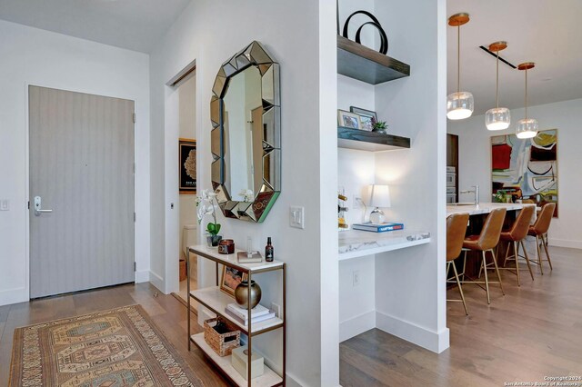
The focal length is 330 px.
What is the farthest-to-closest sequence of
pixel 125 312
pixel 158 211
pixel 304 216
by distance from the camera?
pixel 158 211
pixel 125 312
pixel 304 216

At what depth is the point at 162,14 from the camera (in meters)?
3.29

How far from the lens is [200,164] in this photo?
294cm

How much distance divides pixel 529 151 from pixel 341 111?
6.31 m

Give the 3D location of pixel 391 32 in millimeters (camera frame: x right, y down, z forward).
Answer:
(795, -1278, 2576)

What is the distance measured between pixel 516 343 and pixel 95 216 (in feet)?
14.1

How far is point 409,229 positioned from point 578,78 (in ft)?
15.9

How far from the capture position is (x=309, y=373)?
5.72 ft

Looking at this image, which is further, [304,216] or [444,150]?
[444,150]

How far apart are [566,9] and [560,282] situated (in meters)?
3.03

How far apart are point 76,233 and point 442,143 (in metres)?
3.86

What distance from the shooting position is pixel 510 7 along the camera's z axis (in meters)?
3.06

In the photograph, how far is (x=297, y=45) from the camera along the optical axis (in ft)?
5.96

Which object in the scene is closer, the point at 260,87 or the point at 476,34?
the point at 260,87

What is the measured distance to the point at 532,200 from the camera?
6664 millimetres

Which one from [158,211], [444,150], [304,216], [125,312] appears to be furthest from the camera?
[158,211]

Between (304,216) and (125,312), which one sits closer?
(304,216)

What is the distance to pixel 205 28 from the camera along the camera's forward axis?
2.82 meters

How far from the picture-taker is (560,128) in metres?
6.36

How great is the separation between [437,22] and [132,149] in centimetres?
356

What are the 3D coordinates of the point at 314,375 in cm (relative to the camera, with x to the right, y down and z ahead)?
(12, 96, 171)

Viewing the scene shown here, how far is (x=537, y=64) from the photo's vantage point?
4484 millimetres

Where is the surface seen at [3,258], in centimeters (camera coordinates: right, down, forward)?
(-294, 66, 333)
